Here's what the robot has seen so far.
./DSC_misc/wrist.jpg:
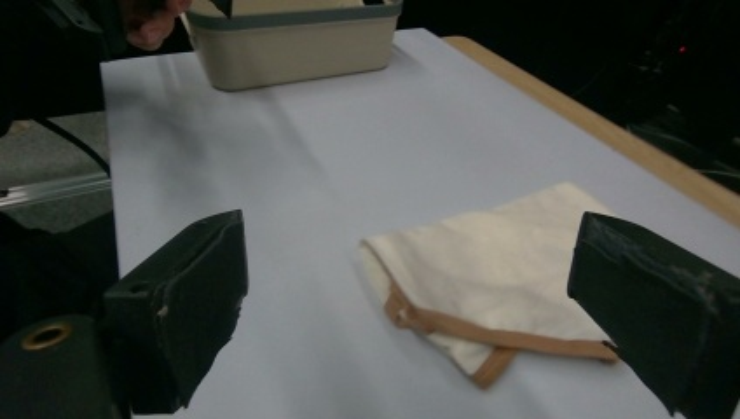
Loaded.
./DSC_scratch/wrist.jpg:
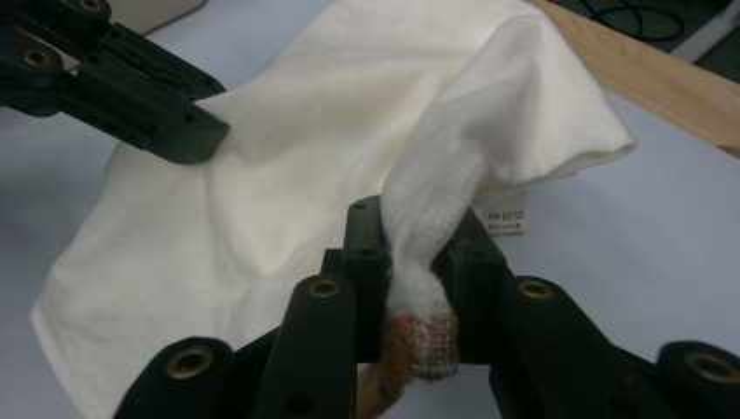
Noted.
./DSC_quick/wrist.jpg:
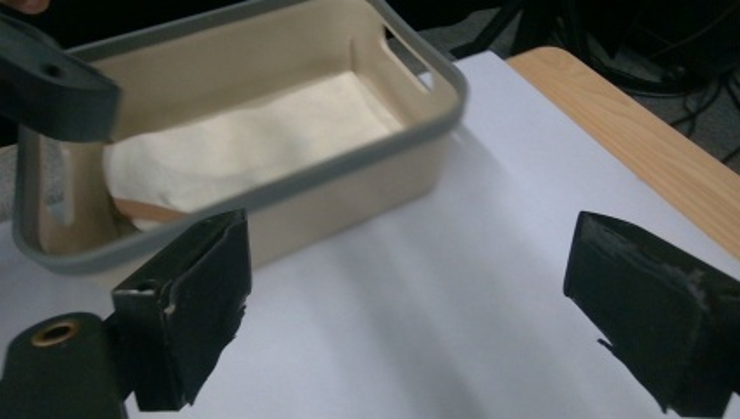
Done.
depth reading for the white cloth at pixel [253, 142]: 31.6 centimeters.
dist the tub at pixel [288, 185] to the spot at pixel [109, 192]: 18.5 centimeters.
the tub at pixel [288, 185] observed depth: 20.2 centimeters.
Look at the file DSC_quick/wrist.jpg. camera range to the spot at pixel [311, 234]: 26.4 centimeters.
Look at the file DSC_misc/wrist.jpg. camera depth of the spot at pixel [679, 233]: 34.2 centimeters.
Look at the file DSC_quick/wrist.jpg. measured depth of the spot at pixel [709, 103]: 122.5 centimeters.
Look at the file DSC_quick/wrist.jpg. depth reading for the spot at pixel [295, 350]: 23.7 centimeters.
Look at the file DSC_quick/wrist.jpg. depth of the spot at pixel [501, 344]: 23.5 centimeters.
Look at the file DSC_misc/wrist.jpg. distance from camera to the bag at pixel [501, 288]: 26.8 centimeters.
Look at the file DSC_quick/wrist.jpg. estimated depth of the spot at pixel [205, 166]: 29.9 centimeters.
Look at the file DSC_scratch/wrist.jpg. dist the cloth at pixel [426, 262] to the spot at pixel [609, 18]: 158.5 centimeters.
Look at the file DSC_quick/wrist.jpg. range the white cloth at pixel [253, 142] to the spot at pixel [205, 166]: 4.4 centimeters.
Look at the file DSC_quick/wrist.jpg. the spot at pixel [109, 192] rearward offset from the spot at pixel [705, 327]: 23.6 centimeters.
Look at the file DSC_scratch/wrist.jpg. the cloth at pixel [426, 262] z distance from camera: 8.6 centimeters.
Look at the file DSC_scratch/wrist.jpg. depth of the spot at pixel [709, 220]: 21.1 centimeters.
